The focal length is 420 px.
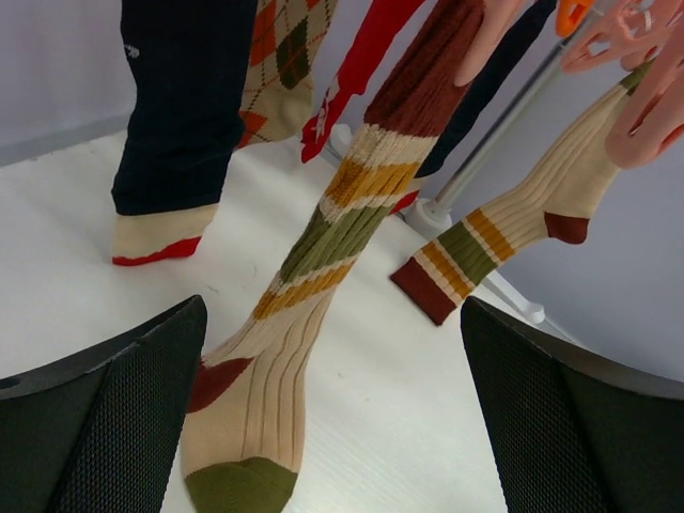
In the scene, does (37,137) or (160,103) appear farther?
(37,137)

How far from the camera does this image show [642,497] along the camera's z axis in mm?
66

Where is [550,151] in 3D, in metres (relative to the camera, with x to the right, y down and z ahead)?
(0.178, -0.092, 0.357)

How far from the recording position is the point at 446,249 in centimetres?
44.0

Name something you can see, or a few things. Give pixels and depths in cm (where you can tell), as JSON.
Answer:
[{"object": "red sock", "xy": [353, 75]}, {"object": "navy sock", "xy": [176, 119], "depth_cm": 21.3}, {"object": "argyle sock", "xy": [280, 64], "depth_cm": 32.7}]

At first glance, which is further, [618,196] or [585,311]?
[585,311]

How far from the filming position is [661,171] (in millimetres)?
465

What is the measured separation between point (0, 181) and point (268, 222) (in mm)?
214

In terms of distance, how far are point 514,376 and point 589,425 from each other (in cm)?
3.2

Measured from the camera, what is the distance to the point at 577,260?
0.547 m

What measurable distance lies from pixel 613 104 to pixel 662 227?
25.9 cm

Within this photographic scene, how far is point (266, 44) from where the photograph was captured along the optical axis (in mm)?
316

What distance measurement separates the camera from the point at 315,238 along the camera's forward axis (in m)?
0.134

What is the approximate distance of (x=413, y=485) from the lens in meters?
0.306

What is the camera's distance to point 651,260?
0.510 metres

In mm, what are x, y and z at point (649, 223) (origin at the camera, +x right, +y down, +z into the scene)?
(364, -42, 493)

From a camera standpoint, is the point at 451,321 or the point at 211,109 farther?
the point at 451,321

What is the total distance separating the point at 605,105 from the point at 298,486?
0.354 meters
